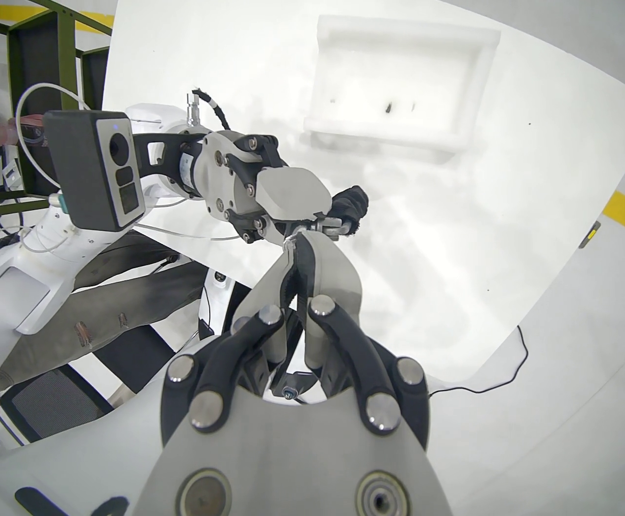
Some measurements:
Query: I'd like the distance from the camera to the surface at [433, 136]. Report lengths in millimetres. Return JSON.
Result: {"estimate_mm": 361}
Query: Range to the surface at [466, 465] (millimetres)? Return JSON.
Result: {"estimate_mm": 1377}
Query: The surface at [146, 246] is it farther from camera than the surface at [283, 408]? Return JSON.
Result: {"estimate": true}
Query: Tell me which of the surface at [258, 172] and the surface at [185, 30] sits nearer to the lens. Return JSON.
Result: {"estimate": "surface at [258, 172]"}
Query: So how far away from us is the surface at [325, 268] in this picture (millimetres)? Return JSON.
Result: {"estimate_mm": 99}
